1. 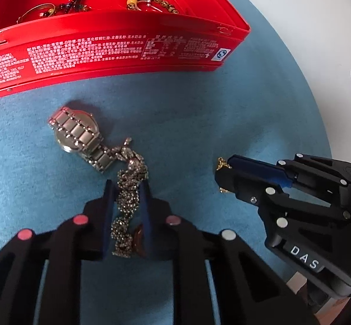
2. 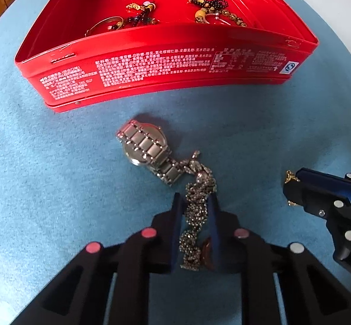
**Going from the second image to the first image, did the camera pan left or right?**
right

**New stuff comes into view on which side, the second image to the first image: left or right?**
right

